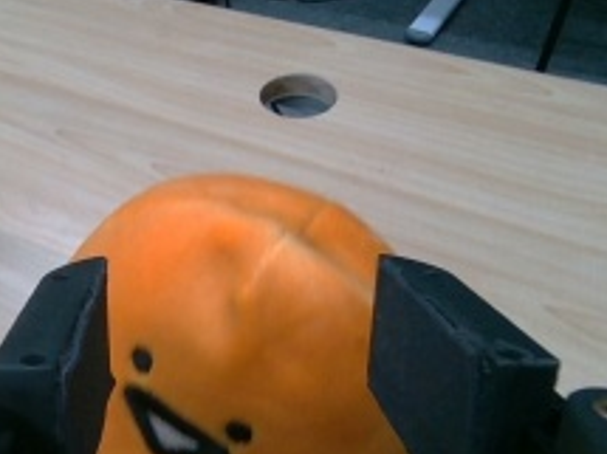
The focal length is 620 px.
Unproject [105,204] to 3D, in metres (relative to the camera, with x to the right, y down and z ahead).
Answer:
(-0.111, -0.013, 0.335)

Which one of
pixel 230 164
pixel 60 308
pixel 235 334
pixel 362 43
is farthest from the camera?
pixel 362 43

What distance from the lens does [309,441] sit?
11.8 cm

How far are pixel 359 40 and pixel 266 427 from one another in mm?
386

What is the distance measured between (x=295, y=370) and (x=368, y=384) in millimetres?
15

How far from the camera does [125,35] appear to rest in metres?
0.462

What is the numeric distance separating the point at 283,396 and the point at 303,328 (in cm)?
1.3

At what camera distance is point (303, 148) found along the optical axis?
1.231ft

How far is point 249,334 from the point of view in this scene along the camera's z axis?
11.7 cm

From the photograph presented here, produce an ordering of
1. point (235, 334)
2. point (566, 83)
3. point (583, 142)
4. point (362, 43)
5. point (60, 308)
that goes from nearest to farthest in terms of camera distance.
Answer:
1. point (60, 308)
2. point (235, 334)
3. point (583, 142)
4. point (566, 83)
5. point (362, 43)

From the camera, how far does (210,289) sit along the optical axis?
12.3 cm

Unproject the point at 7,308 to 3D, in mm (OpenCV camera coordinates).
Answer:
(-146, 40, 281)

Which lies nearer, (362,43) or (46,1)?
(362,43)

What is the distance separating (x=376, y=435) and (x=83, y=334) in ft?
0.228

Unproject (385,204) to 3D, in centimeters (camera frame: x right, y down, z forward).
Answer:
(4.2, -1.2, 34.5)

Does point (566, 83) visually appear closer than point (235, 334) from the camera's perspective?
No

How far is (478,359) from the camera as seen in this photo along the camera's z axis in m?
0.076

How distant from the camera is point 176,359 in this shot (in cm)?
12.1

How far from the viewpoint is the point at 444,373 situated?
0.271 feet

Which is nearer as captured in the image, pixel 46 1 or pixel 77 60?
pixel 77 60

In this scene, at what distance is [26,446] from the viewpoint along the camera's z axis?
65mm

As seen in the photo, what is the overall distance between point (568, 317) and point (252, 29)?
0.985 feet

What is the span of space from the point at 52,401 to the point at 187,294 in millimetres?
60
